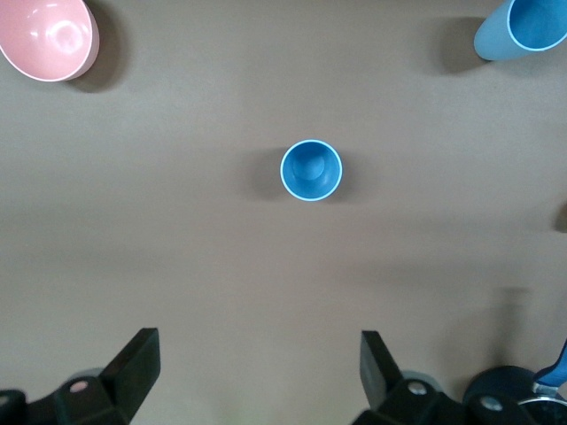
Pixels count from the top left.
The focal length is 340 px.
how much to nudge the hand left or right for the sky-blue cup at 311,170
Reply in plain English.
The left-right offset of the sky-blue cup at 311,170 with respect to the end effector is 5 centimetres to the right.
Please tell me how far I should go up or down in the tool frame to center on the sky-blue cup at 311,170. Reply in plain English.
In the end effector frame, the vertical misalignment between the approach axis and the sky-blue cup at 311,170 is 8 centimetres up.
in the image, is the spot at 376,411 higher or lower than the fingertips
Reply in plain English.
The spot at 376,411 is lower in the image.
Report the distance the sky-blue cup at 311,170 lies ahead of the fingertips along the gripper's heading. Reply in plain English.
Counting only the direction the gripper points, the sky-blue cup at 311,170 is ahead of the jaw tips by 39 centimetres.
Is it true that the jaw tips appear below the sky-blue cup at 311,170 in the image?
Yes.
